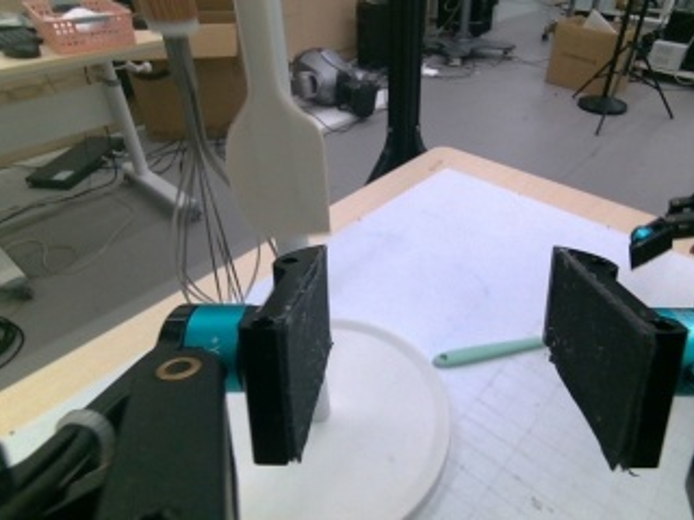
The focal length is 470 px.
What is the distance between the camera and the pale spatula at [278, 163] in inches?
roughly 9.1 inches
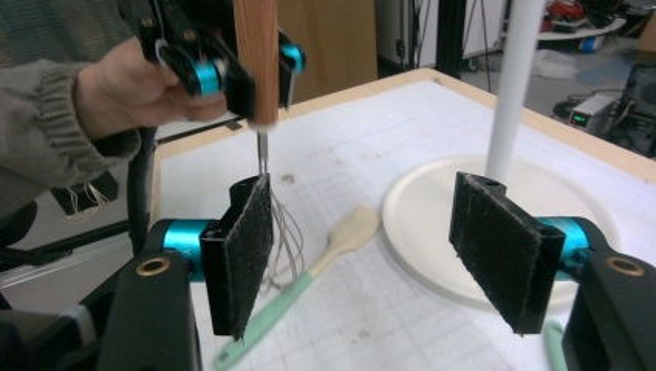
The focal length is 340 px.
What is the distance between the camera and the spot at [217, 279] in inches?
roughly 2.7 inches
